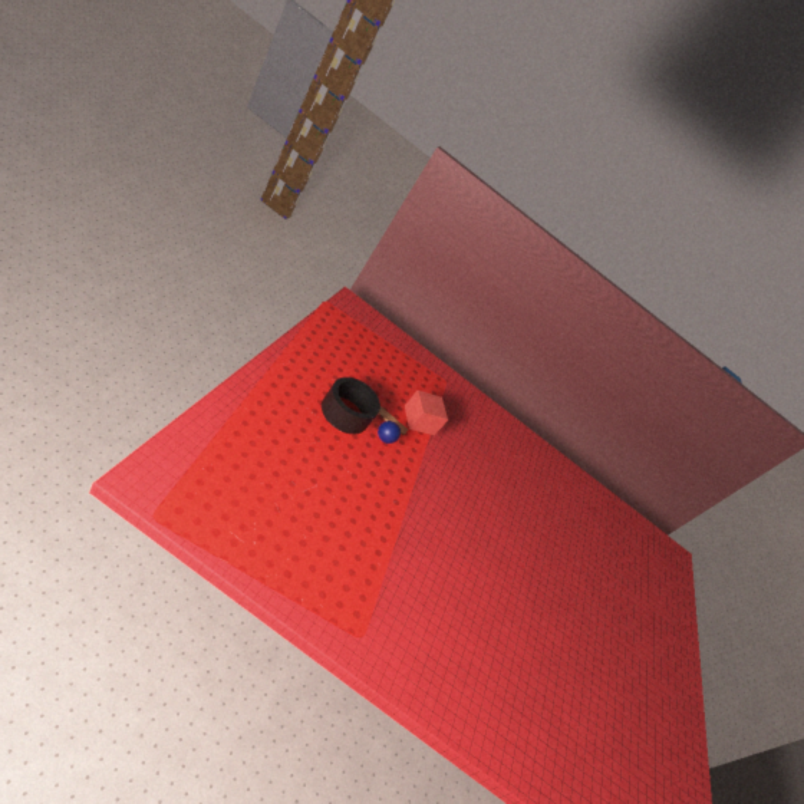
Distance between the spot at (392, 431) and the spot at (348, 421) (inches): 3.4 inches
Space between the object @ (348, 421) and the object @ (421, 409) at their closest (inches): 3.7 inches
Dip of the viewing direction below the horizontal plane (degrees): 36 degrees
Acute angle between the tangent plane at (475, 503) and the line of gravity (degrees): 90 degrees
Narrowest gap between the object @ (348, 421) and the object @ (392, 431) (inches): 0.7 inches
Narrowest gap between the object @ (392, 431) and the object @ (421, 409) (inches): 2.2 inches
